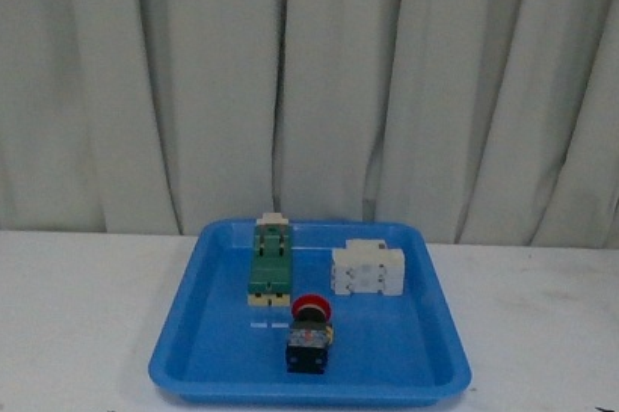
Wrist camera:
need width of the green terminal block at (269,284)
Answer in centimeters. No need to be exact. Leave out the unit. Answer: 4
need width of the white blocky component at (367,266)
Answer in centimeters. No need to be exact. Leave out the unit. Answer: 7
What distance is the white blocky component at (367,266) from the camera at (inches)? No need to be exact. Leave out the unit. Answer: 25
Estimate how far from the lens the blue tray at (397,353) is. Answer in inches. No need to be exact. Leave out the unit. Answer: 22
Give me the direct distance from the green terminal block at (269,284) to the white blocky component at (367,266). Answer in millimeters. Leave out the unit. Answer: 104
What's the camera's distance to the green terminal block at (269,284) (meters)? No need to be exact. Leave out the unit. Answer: 0.61
